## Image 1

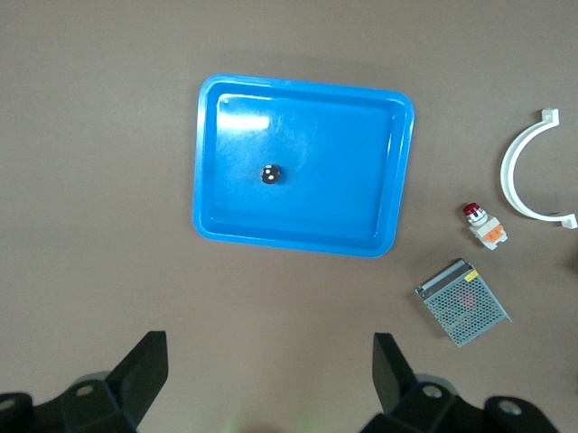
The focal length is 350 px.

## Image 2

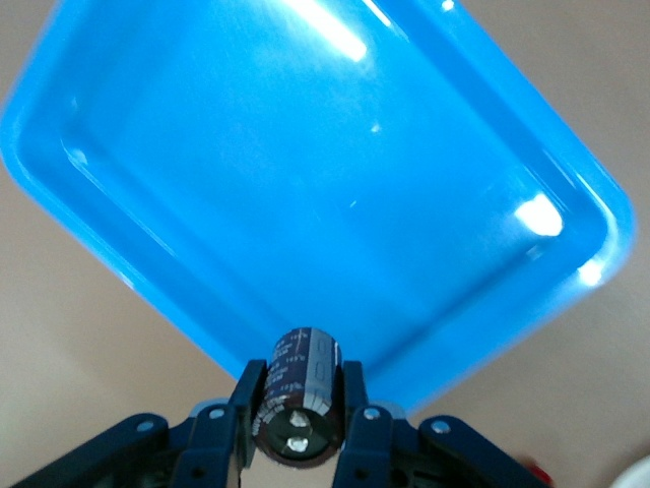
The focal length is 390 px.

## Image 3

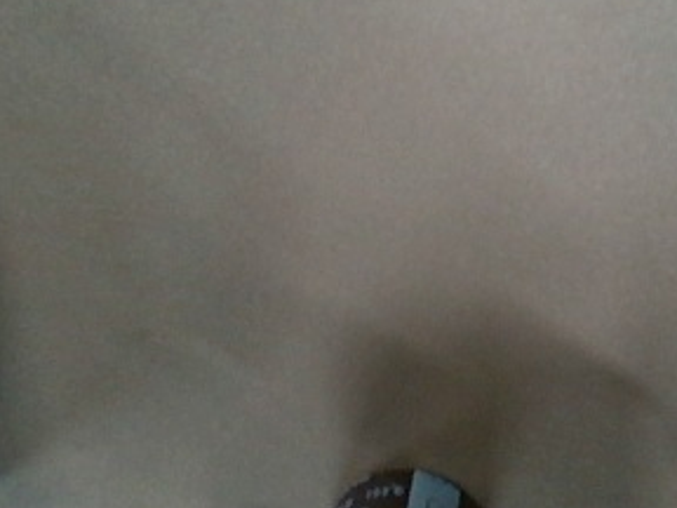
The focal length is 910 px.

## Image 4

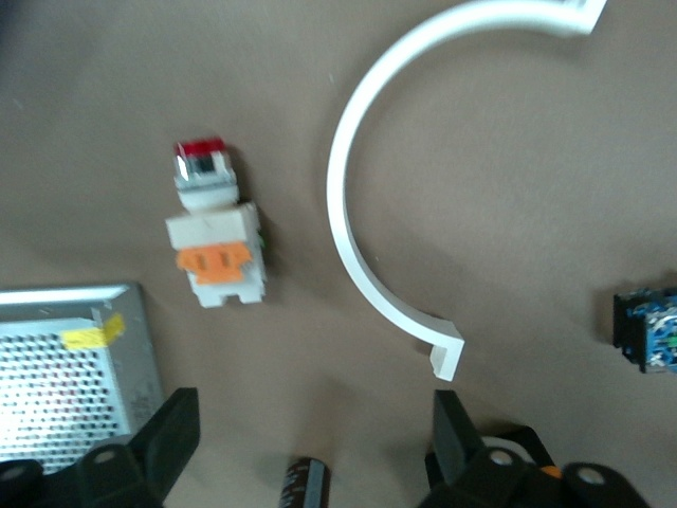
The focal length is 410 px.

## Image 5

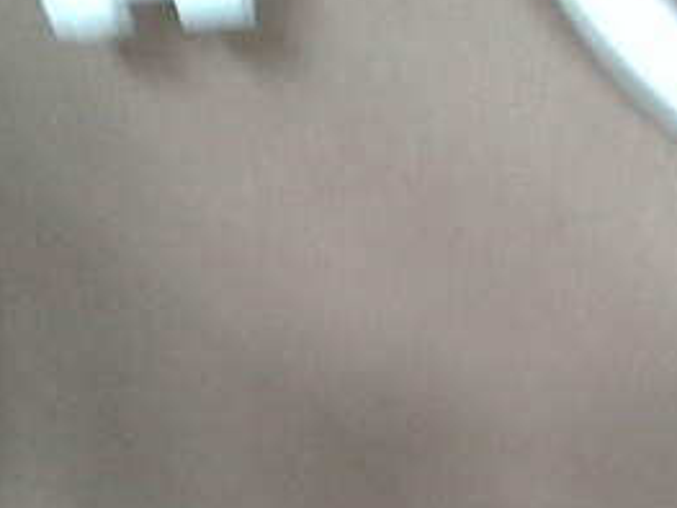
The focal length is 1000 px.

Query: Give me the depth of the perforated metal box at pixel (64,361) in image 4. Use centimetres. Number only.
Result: 20.2
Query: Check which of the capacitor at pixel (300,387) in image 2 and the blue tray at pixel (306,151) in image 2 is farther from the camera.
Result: blue tray
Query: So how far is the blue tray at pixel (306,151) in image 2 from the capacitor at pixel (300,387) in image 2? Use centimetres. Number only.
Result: 17.1
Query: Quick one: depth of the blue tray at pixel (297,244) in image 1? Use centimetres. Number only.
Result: 58.0
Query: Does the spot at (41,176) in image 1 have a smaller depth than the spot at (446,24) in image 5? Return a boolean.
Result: false
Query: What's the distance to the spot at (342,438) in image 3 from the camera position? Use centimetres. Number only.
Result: 16.8
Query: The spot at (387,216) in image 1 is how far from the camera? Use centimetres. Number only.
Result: 57.0
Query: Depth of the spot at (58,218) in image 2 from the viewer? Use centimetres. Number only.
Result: 26.8
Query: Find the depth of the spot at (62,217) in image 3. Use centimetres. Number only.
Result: 16.4
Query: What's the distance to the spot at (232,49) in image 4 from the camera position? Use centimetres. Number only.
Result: 19.5
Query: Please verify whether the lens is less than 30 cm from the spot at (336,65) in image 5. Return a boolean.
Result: true
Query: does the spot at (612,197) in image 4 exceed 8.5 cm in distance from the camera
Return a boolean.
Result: true
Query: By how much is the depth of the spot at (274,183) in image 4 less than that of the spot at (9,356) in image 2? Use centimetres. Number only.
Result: 14.5
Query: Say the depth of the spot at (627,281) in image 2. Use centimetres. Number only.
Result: 25.7
